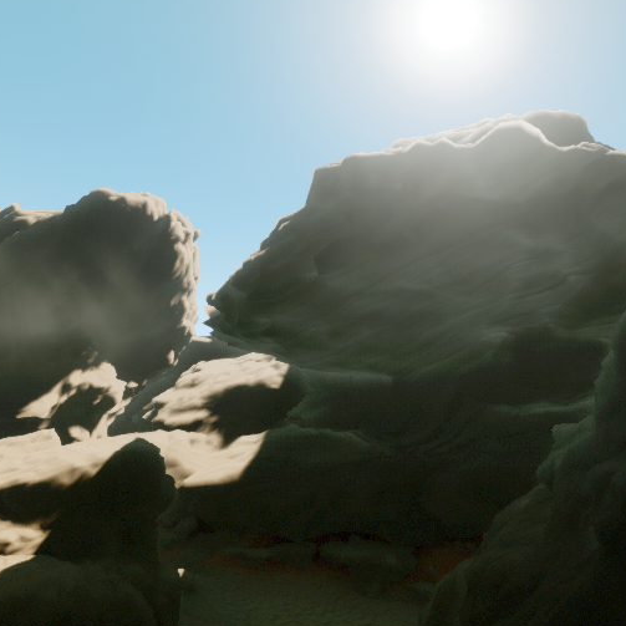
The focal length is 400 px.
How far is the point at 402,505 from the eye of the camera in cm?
2334

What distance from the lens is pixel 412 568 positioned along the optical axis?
70.6 ft

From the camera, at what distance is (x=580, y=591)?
4.57 m

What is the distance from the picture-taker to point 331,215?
13475mm

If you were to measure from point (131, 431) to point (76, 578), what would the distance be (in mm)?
64384

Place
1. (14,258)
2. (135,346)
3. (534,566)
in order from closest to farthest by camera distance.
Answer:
1. (534,566)
2. (14,258)
3. (135,346)

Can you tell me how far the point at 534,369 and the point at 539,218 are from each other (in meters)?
10.5

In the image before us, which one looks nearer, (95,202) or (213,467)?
(213,467)

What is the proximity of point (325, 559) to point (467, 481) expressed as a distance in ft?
29.2

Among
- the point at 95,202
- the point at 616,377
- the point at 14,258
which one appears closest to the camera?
the point at 616,377

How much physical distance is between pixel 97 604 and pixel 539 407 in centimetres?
2472

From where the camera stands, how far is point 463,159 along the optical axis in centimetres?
1349

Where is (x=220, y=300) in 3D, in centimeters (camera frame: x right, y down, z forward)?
(-389, -54, 1634)

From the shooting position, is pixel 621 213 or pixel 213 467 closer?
pixel 621 213

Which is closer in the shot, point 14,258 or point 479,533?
point 479,533

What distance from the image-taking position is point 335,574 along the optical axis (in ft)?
70.8

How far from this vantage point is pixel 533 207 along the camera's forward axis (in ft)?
49.1

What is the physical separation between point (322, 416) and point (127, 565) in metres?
12.6

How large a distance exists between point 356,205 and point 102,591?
13.2m

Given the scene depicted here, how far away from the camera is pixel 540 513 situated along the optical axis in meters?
9.46

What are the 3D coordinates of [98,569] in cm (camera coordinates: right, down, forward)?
(-597, 710, 1077)

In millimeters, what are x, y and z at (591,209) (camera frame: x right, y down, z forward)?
(10708, -4035, 16308)

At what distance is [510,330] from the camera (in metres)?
22.2
